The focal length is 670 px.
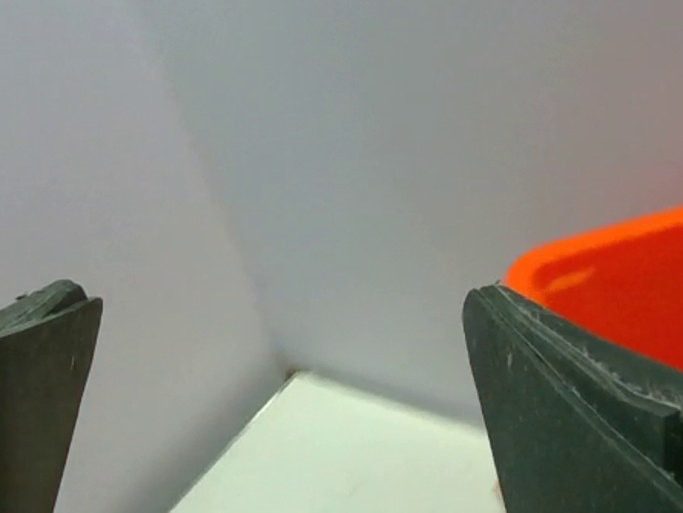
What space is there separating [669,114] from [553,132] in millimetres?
92

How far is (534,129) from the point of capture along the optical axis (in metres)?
0.59

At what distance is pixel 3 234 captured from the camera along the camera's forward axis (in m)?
0.68

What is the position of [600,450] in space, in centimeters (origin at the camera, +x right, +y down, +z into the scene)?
(3.4, 2.5, 9.1)

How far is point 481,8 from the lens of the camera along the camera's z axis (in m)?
0.55

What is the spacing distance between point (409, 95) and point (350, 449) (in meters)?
0.46

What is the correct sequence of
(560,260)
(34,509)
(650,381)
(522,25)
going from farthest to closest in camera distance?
(522,25) > (560,260) > (34,509) > (650,381)

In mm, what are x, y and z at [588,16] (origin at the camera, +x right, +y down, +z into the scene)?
(188, -183, 508)

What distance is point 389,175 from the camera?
0.71 metres

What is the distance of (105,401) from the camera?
0.81 metres

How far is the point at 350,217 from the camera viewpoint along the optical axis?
30.84 inches

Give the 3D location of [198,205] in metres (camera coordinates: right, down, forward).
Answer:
(-0.194, -0.070, 0.892)

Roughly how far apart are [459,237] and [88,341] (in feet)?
1.94

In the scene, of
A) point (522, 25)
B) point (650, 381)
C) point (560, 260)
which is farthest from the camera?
point (522, 25)

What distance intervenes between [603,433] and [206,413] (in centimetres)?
91.2

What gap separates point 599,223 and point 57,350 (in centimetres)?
56.0

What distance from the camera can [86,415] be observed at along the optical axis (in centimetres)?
79.5

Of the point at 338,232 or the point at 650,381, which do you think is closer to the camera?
the point at 650,381

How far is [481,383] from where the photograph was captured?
0.15 meters

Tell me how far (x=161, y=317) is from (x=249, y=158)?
0.24 m

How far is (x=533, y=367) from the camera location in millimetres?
114

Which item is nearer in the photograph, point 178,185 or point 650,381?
point 650,381

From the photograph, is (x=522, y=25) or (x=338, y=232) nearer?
(x=522, y=25)
